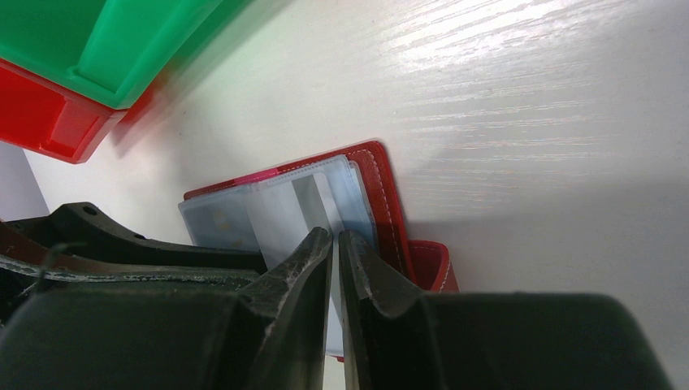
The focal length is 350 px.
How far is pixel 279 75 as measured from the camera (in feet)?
0.512

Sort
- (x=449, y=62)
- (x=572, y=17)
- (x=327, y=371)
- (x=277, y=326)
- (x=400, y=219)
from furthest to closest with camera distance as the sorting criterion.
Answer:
(x=327, y=371)
(x=400, y=219)
(x=449, y=62)
(x=572, y=17)
(x=277, y=326)

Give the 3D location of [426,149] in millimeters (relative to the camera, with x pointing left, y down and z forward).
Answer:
(-30, -16, 124)

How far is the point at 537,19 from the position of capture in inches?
3.67

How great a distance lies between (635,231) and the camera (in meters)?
0.094

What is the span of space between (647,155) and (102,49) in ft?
0.663

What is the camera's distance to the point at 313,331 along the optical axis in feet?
0.315

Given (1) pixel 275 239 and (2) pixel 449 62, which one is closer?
(2) pixel 449 62

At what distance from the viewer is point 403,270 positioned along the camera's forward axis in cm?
14.1

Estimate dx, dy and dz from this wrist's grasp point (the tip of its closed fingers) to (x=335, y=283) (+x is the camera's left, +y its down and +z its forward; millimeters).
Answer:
(0, 24, 17)

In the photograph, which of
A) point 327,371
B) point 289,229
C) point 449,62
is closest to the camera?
point 449,62

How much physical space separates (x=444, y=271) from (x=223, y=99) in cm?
14.0

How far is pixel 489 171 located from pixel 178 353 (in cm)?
10.6

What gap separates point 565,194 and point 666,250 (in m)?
0.027

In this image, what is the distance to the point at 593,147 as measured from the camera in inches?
3.71

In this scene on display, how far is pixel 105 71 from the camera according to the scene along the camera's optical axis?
166mm

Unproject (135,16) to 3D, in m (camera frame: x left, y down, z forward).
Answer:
(0.081, -0.069, 0.136)

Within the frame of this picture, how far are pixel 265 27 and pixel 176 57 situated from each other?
0.251 ft

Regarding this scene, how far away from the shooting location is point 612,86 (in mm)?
88

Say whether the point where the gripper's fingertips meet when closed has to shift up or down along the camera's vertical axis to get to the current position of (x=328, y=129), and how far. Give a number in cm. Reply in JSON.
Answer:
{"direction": "up", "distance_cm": 4.5}

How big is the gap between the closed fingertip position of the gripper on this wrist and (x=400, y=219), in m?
0.029

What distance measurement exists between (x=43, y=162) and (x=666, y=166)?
0.608 meters

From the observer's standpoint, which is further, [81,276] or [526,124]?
[81,276]

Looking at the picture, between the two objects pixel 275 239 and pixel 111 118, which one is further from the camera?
pixel 111 118

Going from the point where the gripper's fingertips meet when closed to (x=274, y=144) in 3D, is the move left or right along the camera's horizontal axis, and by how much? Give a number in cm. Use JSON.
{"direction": "left", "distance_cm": 3.1}

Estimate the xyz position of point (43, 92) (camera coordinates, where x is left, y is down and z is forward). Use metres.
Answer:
(0.221, -0.075, 0.257)

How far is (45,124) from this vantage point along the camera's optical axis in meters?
0.254
